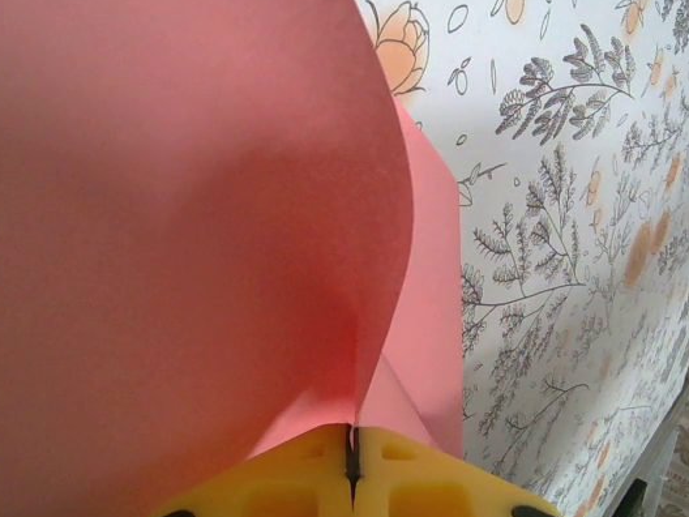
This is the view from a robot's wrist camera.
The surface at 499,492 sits 65 millimeters from the camera.
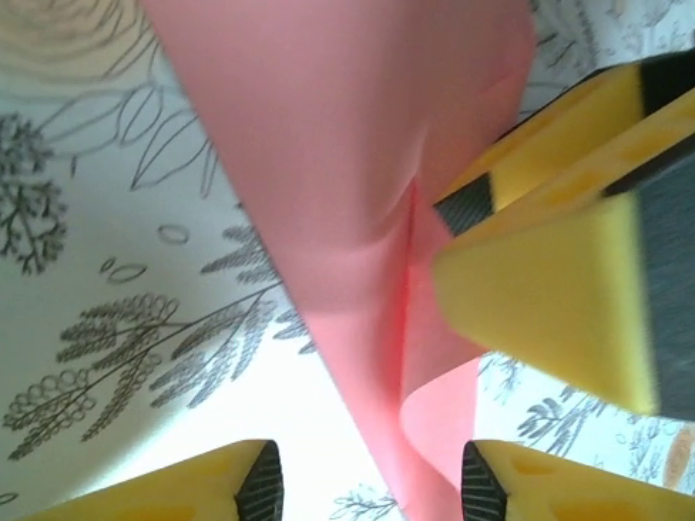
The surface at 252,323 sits 112 millimeters from the camera.
